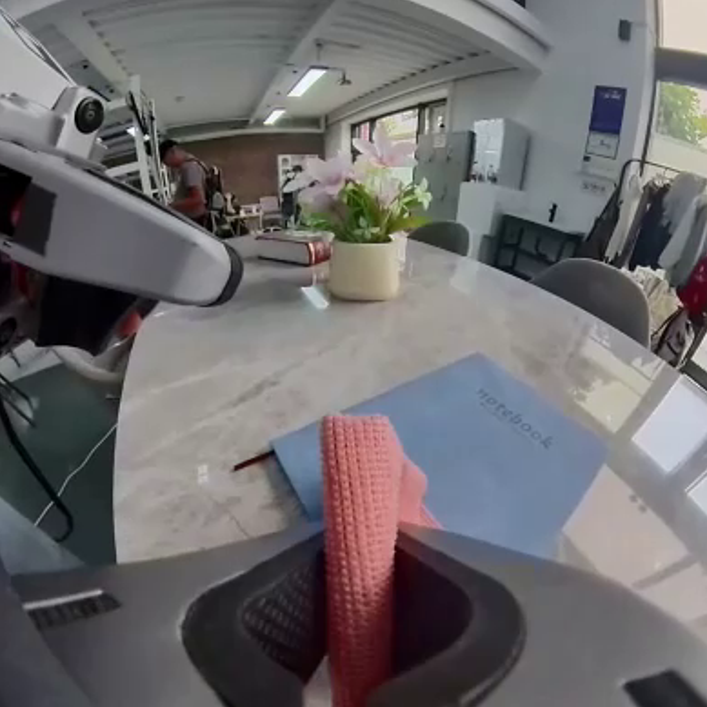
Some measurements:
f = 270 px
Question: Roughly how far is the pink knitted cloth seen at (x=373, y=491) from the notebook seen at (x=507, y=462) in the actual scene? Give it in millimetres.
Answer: approx 132 millimetres

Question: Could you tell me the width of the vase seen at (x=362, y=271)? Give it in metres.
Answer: I'd put it at 0.096 metres.

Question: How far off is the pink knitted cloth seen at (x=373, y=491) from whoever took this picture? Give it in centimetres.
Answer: It's 7.6 centimetres away.

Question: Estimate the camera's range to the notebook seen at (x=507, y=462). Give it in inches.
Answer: Around 6.6 inches.

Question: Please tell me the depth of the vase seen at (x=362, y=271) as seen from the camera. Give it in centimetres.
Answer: Somewhere near 35.2 centimetres.

